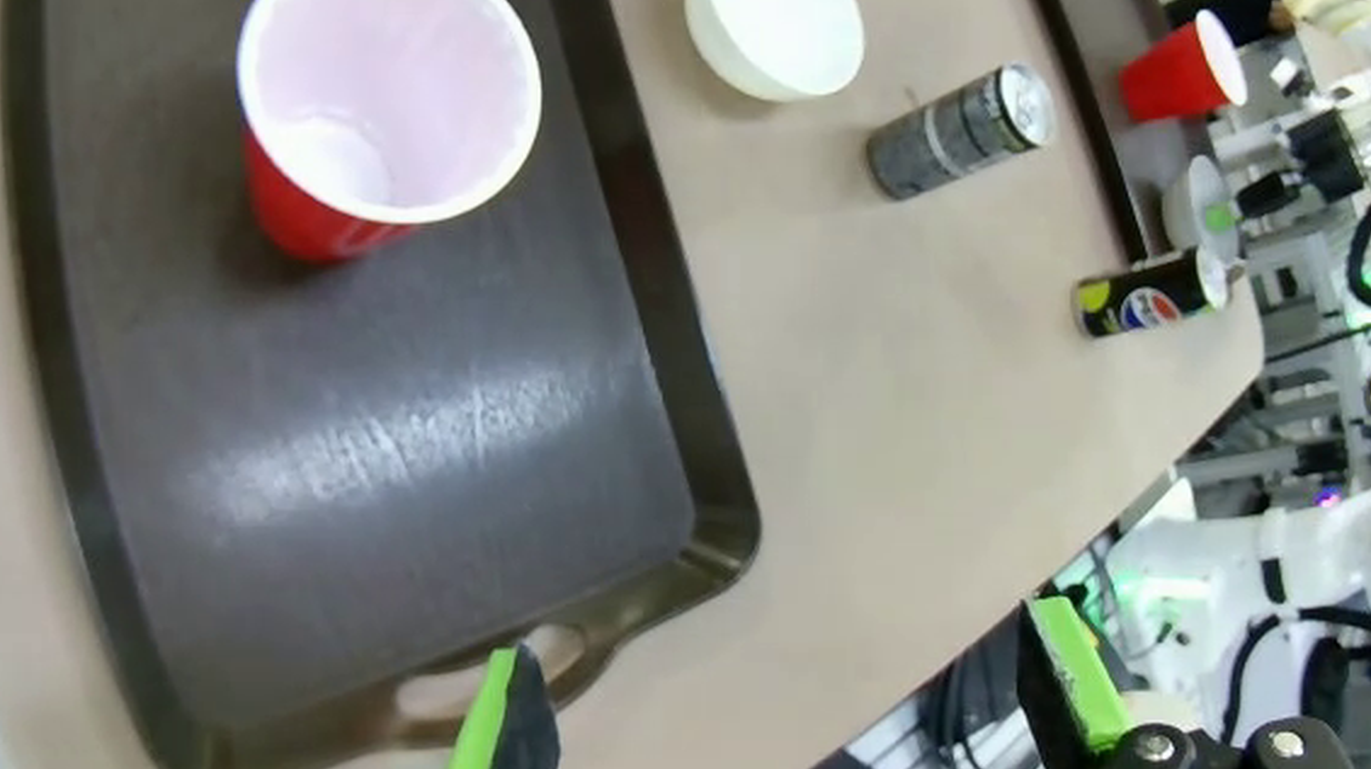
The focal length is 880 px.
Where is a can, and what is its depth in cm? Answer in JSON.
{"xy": [1000, 117], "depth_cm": 49.2}
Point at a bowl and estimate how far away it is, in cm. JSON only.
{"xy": [775, 20], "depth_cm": 49.5}
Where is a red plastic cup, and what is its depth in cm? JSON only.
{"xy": [387, 61], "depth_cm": 30.5}
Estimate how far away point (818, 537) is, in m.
0.496
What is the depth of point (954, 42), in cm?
67.6
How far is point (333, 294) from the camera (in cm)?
34.0
